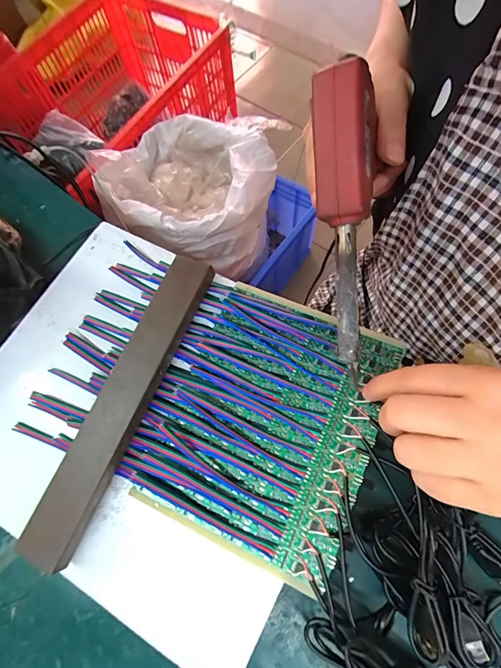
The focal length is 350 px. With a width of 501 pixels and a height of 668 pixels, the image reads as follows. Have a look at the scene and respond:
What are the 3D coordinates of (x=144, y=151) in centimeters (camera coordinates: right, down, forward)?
(-25.6, -44.3, 84.7)

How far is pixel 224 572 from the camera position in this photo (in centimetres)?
20.8

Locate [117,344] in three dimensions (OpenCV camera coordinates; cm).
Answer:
(-9.8, 0.8, 26.0)

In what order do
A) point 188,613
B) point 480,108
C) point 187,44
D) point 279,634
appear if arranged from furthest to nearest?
point 187,44 > point 279,634 > point 188,613 > point 480,108

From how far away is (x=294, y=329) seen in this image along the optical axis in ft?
0.83

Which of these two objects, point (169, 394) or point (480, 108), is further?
point (169, 394)

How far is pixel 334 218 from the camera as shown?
0.652ft

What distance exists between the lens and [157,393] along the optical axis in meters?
0.24

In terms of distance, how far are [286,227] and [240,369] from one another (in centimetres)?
101.4

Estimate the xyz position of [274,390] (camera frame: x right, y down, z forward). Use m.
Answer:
(0.017, 0.039, 0.240)

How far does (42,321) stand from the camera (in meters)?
0.27

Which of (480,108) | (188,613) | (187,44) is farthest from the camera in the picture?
(187,44)

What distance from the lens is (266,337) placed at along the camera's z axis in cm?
25.2

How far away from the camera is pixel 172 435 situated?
0.23 m

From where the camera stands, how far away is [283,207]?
3.676 feet

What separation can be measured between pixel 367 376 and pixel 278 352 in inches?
2.46

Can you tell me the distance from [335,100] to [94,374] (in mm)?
227

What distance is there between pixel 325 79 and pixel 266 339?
0.515 feet

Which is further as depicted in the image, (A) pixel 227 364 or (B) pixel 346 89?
(A) pixel 227 364

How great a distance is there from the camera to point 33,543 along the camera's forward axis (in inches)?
7.90

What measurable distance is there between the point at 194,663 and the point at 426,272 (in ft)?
0.90

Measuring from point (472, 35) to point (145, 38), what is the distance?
5.159ft

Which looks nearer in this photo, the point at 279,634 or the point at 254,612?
the point at 254,612
